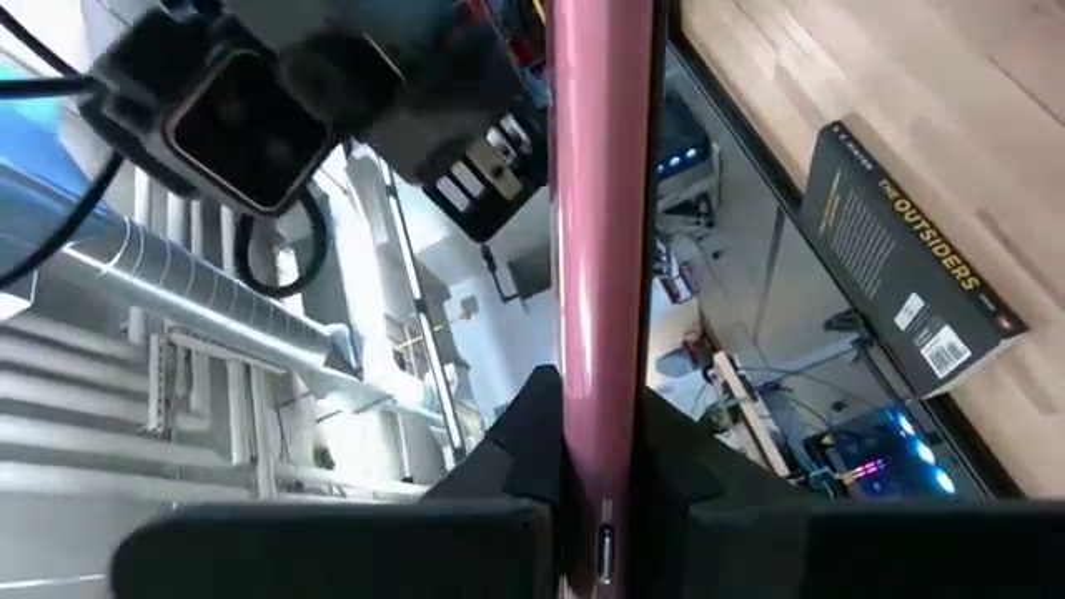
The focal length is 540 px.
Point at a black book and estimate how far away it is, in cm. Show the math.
Pixel: (907, 250)
Endpoints: (813, 150), (974, 365)
Size in the image = sqrt((974 - 813)^2 + (365 - 150)^2) = 269 px
Physical size ≈ 21.3 cm
Depth = focal length * physical size / size in the image = 540 * 21.3 / 269 = 42.8 cm
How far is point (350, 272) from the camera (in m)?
4.263
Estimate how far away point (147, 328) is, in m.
3.062
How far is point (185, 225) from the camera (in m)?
3.436
